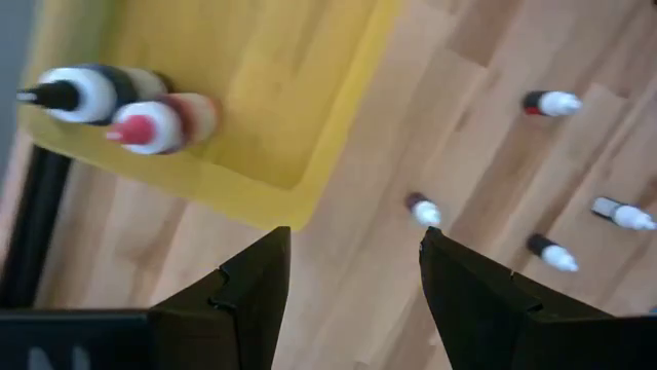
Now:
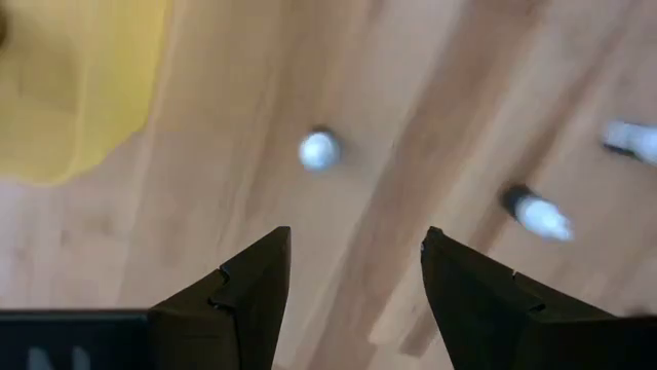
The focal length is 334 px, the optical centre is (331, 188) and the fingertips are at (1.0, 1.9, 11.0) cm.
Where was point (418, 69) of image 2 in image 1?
[482, 160]
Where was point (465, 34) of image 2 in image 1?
[512, 142]
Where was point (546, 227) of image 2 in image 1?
[559, 262]
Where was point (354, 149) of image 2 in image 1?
[438, 209]
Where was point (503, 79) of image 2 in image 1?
[533, 169]
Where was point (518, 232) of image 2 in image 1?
[538, 265]
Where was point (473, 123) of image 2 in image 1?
[513, 195]
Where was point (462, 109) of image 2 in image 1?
[507, 186]
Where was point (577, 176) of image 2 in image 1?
[576, 230]
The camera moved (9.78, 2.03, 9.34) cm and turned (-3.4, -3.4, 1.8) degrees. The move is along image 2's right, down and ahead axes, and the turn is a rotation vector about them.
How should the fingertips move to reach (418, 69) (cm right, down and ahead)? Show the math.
Match in image 1: (482, 160)
Lens distortion: small
Without the rotation = (482, 160) rotated by (3.4, 3.4, -1.8) degrees = (506, 134)
Parallax in x = 506 - 418 = 88 px
Pixels from centre = 506 - 331 = 175 px
Depth = (focal length * move right - pixels from centre * move ahead) / parallax = (334 * 9.78 - 175 * 9.34) / 88 = (3266.52 - 1634.5) / 88 = 1632.02 / 88 = 18.5 cm
Right of the camera = (x - centre x) * depth / focal length = (418 - 331) * 18.5 / 334 = 4.8 cm
Down from the camera = (y - centre y) * depth / focal length = (69 - 188) * 18.5 / 334 = -6.6 cm
Offset = (right, down, depth) - fingertips = (4.8, -6.6, 18.5) - (1.0, 1.9, 11.0) = (3.8, -8.5, 7.5) cm
Between the fingers? no
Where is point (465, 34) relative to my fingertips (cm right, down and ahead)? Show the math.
Match in image 1: (512, 142)
Lens distortion: small
Without the rotation = (512, 142) rotated by (3.4, 3.4, -1.8) degrees = (539, 113)
Parallax in y = 113 - 34 = 79 px
Pixels from centre = 113 - 188 = -75 px
Depth = (focal length * move down - pixels from centre * move ahead) / parallax = (334 * 2.03 - (-75) * 9.34) / 79 = (678.02 - (-700.5)) / 79 = 1378.52 / 79 = 17.4 cm
Right of the camera ≈ 7.1 cm
Down from the camera ≈ -8.2 cm
Offset = (right, down, depth) - fingertips = (7.1, -8.2, 17.4) - (1.0, 1.9, 11.0) = (6.1, -10.1, 6.4) cm
Between the fingers? no
